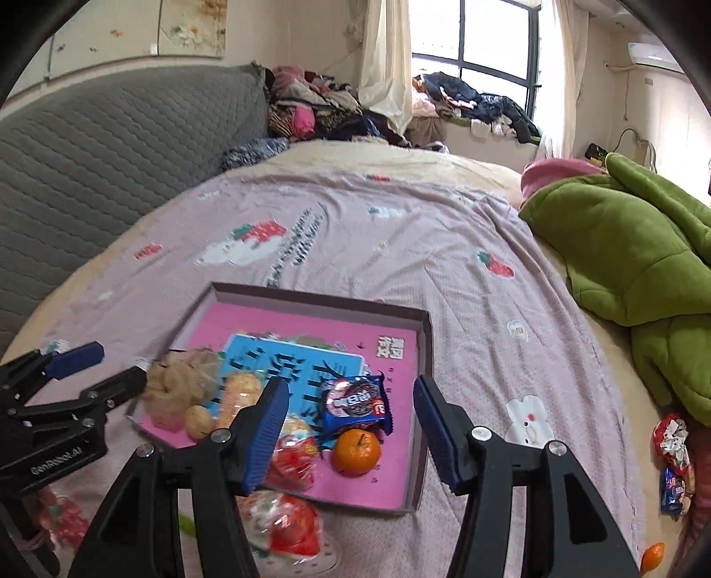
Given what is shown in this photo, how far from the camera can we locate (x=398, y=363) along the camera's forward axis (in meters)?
0.294

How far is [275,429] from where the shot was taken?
94 millimetres

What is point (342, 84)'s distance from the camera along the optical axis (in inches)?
67.22

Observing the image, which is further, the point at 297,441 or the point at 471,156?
the point at 471,156

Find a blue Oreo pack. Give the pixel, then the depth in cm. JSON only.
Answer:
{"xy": [356, 400], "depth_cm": 23.8}

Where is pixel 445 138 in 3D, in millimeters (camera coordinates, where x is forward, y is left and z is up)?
(2040, -844, 1584)

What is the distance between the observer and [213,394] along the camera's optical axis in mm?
244

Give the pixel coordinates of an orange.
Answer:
[653, 556]

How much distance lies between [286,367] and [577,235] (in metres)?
0.600

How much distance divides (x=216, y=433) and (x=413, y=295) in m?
0.337

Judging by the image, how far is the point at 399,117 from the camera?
5.748 feet

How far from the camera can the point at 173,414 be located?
212 mm

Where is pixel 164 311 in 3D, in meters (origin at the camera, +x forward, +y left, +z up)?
(0.340, 0.284, 0.000)

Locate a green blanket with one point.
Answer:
(631, 249)

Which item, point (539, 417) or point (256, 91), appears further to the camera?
point (256, 91)

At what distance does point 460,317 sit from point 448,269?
4.08 inches

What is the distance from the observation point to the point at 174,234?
0.511 metres

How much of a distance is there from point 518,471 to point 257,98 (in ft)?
5.654

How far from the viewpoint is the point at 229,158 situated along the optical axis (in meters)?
0.994

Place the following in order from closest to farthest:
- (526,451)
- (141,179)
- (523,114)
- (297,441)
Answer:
(526,451)
(297,441)
(141,179)
(523,114)
